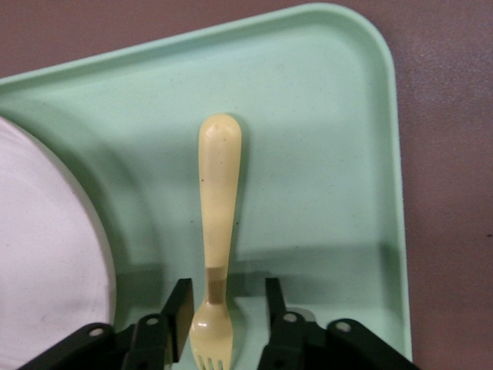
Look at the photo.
Q: For the fork at (217, 231), give the up-or-down offset from the gripper's boresight in the wrist image. Answer in centimeters. Digits only. Positive means up.
A: 3.9
Q: Sideways, where's the fork at (217, 231) compared to the fingertips? Answer in centimeters. Digits only. Count right as positive.
A: -0.5
Q: Find the depth of the fork at (217, 231). Answer in centimeters. Digits only.
A: 14.8
